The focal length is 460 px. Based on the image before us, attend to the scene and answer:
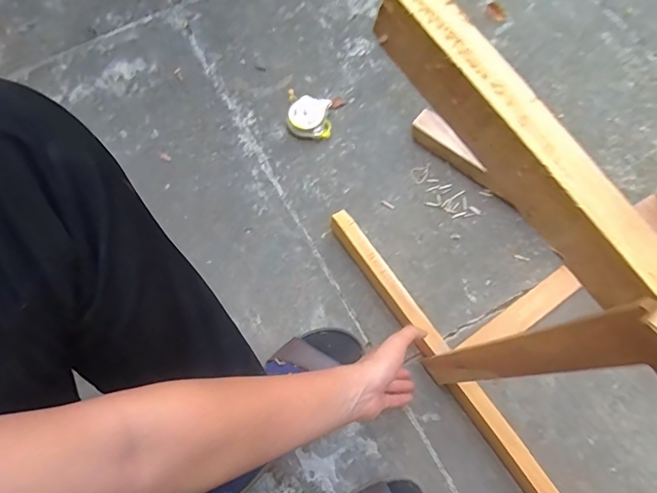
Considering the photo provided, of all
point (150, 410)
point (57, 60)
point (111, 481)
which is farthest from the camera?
point (57, 60)

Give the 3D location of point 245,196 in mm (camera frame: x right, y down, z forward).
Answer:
(-138, -84, 764)

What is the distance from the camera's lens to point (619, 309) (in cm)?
29.7

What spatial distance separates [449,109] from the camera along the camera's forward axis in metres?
0.331

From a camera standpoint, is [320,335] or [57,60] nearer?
[320,335]

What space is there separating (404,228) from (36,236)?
55.9cm

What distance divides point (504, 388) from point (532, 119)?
453 millimetres

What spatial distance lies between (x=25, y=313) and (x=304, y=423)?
0.236 m

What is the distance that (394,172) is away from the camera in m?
0.778

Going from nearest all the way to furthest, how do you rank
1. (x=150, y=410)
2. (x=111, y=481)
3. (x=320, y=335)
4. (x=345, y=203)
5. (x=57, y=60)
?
(x=111, y=481) → (x=150, y=410) → (x=320, y=335) → (x=345, y=203) → (x=57, y=60)

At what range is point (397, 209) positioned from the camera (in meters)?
0.752

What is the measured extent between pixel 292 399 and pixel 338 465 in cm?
28.2

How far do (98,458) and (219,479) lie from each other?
0.347ft

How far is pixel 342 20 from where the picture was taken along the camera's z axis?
3.041 ft

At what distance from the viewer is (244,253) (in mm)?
726

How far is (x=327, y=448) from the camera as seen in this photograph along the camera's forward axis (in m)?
0.622

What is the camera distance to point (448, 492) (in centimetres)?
59.5

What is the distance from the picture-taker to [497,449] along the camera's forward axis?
23.15 inches

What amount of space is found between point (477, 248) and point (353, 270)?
200 millimetres

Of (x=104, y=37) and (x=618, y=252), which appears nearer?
(x=618, y=252)

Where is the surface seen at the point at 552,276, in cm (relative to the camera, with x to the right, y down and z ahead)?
(34.0, 4.5, 69.7)

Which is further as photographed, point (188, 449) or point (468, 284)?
point (468, 284)

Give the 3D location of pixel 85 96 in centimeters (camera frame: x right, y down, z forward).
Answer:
(-45.5, -28.0, 85.9)
